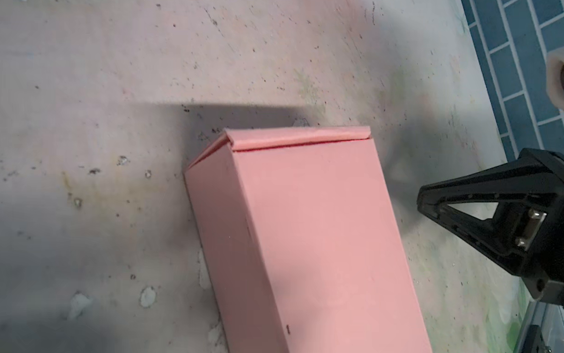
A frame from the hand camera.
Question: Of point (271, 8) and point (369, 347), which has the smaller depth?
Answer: point (369, 347)

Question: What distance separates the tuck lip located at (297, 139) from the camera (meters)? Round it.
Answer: roughly 0.14 m

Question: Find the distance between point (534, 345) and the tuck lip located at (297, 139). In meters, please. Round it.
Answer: roughly 0.51 m

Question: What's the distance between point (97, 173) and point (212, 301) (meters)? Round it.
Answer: roughly 0.07 m

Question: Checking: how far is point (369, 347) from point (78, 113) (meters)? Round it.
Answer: roughly 0.16 m

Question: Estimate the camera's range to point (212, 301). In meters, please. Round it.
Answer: roughly 0.14 m

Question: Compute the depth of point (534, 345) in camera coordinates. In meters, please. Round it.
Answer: roughly 0.41 m

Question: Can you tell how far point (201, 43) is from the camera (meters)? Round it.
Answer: roughly 0.17 m

